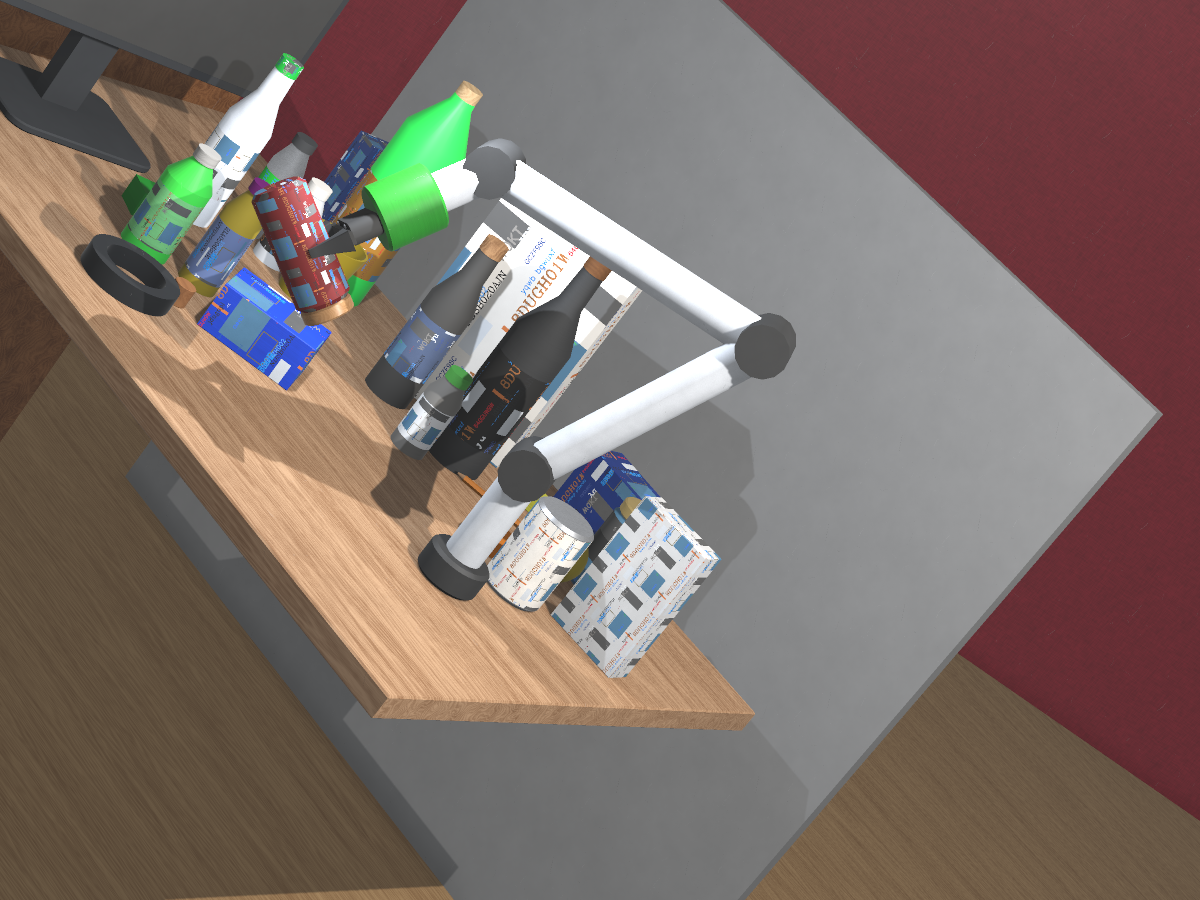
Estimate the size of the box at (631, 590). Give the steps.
True span ≈ 18.3 cm
Edges: (583, 650), (686, 523)
Span in the image = √((686 - 583)² + (650 - 523)²) = 164 px
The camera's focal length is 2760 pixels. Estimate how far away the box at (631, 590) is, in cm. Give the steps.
Distance from the camera = focal length × true span / span in the image = 2760 × 18.3 / 164 = 308.0 cm
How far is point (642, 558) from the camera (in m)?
2.990
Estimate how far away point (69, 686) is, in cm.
360.7
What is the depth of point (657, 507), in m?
2.986
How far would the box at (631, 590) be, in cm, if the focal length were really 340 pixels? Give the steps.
Distance from the camera = focal length × true span / span in the image = 340 × 18.3 / 164 = 37.9 cm
